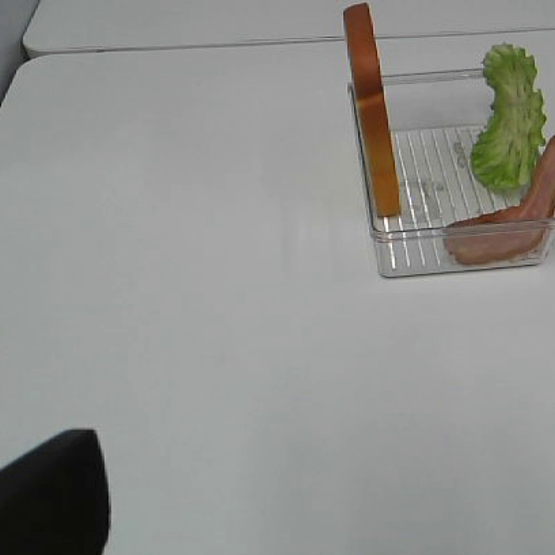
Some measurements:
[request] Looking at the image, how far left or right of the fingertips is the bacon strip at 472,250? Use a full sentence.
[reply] The left/right gap between the gripper fingers and the bacon strip at 472,250 measures 7.4cm to the right.
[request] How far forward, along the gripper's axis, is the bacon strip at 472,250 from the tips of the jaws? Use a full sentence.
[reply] The bacon strip at 472,250 lies ahead of the gripper tips, along the gripper axis, by 35.0cm.
